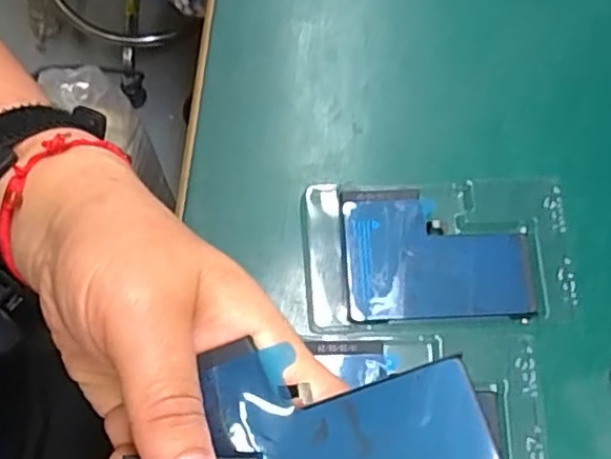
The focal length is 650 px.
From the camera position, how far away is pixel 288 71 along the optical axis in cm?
35.7

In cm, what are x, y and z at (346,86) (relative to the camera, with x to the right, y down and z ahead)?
(1.9, -7.1, 36.1)

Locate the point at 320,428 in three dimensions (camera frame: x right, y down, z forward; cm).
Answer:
(0.4, 5.5, 17.2)

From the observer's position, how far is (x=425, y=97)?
36.0cm

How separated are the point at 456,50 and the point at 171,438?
283mm

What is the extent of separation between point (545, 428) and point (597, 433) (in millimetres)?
29

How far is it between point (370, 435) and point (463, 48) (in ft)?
0.854

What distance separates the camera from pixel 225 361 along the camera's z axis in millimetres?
178

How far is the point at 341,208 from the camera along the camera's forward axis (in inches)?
12.81

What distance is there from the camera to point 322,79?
35.9 centimetres

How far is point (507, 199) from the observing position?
0.336 metres

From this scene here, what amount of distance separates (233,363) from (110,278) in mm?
42

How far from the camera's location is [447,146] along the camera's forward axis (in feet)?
1.145

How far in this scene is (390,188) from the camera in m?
0.333

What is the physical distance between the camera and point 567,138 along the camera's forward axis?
1.158ft

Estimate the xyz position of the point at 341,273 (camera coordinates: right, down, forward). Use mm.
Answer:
(16, 24, 321)
